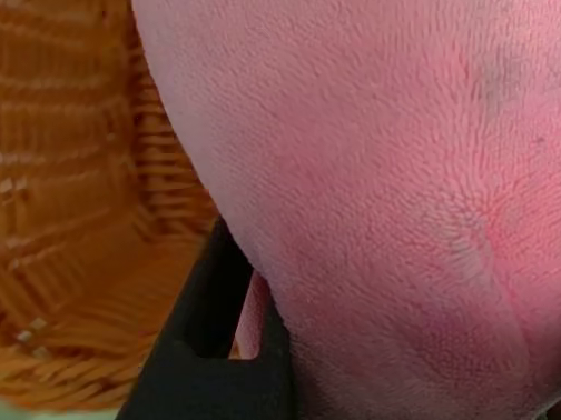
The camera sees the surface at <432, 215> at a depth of 2.8 inches.
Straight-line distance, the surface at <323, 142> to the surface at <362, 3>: 0.6 inches.
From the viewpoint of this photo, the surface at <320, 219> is 2.9 inches away.
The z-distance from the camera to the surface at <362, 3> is 2.7 inches.
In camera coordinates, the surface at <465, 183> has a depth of 2.7 inches.
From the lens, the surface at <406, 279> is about 2.9 inches away.
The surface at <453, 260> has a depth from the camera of 2.8 inches.
